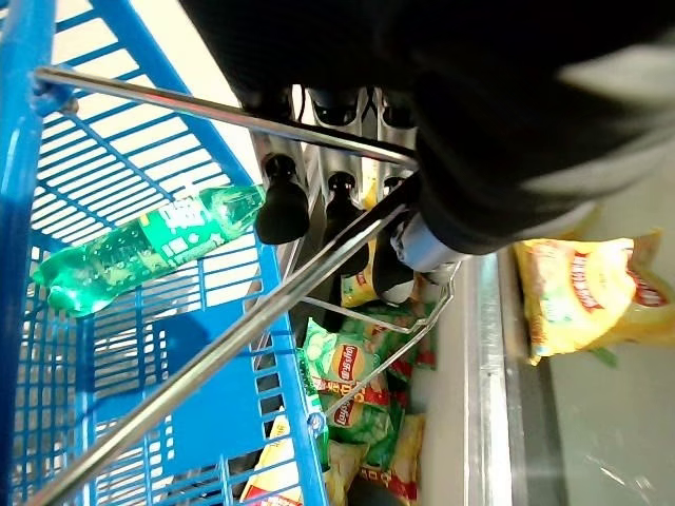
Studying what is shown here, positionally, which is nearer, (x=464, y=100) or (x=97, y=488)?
(x=464, y=100)

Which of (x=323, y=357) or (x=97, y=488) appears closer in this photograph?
(x=97, y=488)

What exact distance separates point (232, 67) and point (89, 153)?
9.70 inches

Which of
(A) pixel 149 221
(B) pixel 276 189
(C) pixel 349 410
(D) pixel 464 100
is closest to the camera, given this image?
(D) pixel 464 100

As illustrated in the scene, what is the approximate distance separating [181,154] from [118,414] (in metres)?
0.246

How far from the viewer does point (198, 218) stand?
0.841ft

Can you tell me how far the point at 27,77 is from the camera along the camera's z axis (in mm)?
125

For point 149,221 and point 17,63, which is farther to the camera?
point 149,221

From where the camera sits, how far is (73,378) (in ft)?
1.011

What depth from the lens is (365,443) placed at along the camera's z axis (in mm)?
628

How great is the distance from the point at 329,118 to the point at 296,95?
13 mm

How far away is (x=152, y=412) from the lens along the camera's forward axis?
2.96 inches

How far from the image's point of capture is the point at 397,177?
0.390ft

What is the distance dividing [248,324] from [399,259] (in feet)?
0.187

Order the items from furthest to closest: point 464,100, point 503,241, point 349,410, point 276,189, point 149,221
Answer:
1. point 349,410
2. point 149,221
3. point 276,189
4. point 503,241
5. point 464,100

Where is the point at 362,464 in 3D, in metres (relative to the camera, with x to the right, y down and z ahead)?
(0.031, 0.352, 0.610)

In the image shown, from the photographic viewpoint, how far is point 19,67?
0.123 metres

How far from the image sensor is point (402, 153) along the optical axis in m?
0.103

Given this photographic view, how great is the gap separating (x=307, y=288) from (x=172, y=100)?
7.0cm

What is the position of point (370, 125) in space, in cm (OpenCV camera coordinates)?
(0.9, -5.3, 12.0)

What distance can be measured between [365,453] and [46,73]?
66.7cm

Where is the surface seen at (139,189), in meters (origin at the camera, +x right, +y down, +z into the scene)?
(-0.179, -0.073, 0.289)

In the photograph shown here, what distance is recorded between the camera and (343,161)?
0.136 m
